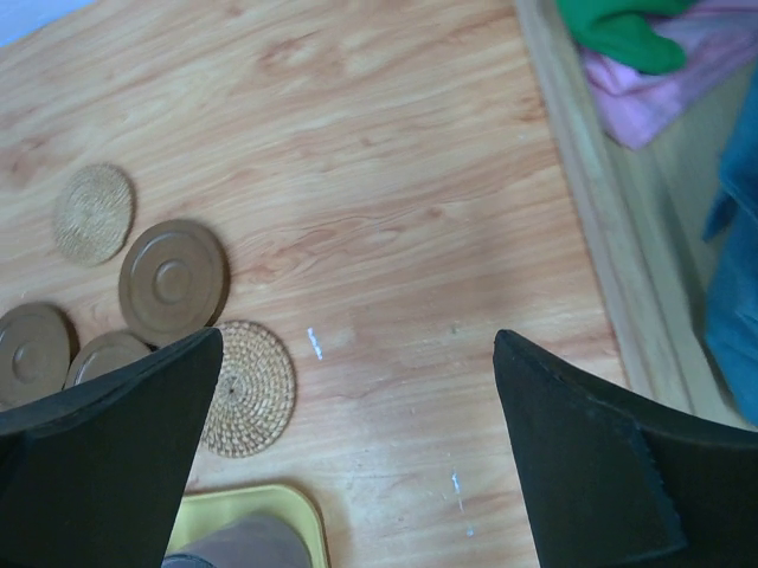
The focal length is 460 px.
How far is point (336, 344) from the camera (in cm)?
35.4
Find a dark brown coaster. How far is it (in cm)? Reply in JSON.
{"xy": [174, 272], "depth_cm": 40.1}
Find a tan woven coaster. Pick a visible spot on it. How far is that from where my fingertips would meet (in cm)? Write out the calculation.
Where the fingertips would meet: pixel (355, 341), depth: about 14.9 cm
Tan woven coaster: pixel (254, 399), depth: about 36.4 cm
Forward = object depth - fingertip depth = 36.4 - 14.9 = 21.5 cm
Right of the fingertips: about -9.0 cm
Down from the fingertips: about 7.4 cm
Total distance = sqrt(forward^2 + right^2 + down^2) = sqrt(21.5^2 + (-9.0)^2 + 7.4^2) = 24.5 cm
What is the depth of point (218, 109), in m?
0.417
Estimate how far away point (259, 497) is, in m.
0.350
